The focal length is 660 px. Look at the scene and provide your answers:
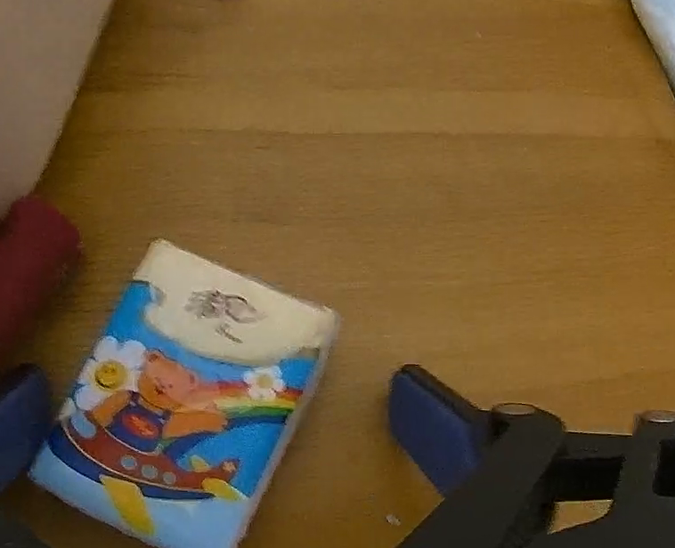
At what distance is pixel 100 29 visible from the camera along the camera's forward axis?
0.203 m

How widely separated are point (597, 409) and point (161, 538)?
121 mm

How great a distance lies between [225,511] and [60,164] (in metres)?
0.112

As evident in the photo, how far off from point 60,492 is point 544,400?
12.6 cm

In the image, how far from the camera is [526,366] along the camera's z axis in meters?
0.180

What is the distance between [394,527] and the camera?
0.158 meters

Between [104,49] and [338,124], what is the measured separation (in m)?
0.082

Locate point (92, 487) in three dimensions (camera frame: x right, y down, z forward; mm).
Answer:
(-52, 48, 133)

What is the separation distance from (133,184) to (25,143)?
0.038 metres

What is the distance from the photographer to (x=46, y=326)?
16.4 centimetres

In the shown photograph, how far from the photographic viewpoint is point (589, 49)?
0.231 metres

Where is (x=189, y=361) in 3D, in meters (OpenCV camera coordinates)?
(-0.033, 0.020, 0.146)

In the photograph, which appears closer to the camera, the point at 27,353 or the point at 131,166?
the point at 27,353

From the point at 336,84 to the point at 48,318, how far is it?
0.114m

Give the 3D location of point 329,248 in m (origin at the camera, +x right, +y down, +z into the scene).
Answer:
(-0.002, -0.007, 0.185)

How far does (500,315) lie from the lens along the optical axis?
0.605ft

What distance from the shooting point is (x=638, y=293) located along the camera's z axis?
19.4 centimetres

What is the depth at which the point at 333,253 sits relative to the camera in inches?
7.25

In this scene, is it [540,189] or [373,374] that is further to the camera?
[540,189]

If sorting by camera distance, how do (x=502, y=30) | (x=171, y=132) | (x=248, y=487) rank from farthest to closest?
1. (x=502, y=30)
2. (x=171, y=132)
3. (x=248, y=487)

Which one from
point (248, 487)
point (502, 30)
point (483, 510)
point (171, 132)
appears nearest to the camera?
point (483, 510)

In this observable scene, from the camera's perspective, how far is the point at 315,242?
18.5cm

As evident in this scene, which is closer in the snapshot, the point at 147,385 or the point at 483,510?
the point at 483,510
